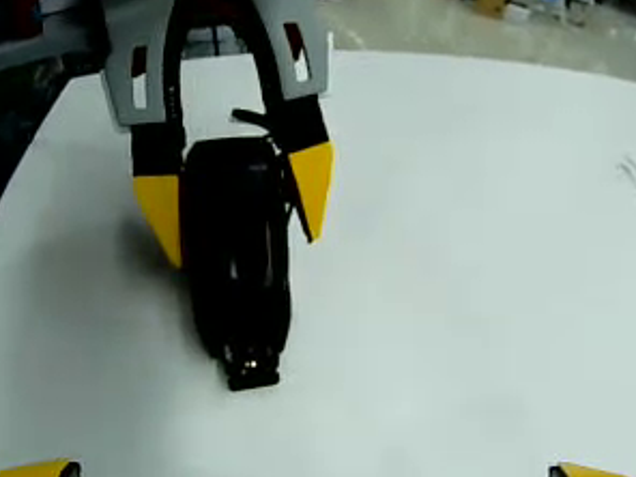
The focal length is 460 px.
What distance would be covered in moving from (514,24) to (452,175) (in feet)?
12.503

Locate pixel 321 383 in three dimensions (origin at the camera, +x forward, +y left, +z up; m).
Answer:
(0.199, -0.002, -0.066)

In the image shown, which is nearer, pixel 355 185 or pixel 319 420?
pixel 319 420

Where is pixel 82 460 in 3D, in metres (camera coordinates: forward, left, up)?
(0.161, 0.102, -0.096)

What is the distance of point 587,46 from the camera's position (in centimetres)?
314.5

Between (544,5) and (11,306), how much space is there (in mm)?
4741

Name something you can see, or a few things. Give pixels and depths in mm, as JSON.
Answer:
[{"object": "tape measure", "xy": [235, 248], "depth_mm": 187}]

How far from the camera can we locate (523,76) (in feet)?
1.595

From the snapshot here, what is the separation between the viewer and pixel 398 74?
0.452 metres

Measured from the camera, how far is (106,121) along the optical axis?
1.233 ft

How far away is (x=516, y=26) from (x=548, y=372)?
3.865 metres

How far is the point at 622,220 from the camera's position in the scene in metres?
0.298

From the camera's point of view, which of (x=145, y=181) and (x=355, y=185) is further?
(x=355, y=185)

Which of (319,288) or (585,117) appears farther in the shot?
(585,117)

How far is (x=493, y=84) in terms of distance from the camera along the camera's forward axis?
0.452 m

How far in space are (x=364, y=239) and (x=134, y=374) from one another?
5.82 inches

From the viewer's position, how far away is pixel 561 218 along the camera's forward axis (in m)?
0.293

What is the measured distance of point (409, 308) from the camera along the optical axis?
23.2 centimetres
